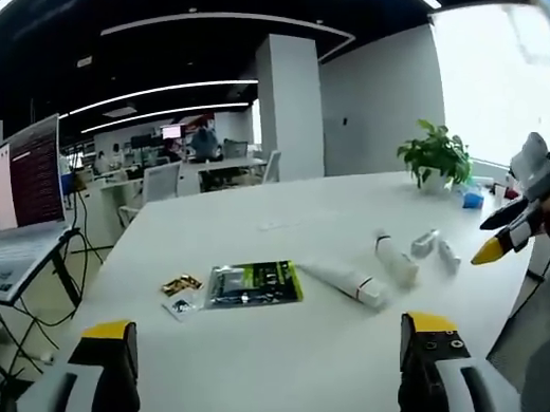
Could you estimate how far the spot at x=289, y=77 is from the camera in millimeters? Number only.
2849

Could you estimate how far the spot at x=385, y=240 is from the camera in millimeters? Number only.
422

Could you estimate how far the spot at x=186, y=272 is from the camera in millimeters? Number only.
419

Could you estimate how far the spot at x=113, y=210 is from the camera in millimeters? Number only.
2084

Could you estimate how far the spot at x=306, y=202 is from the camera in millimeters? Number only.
849

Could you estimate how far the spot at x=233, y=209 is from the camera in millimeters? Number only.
811

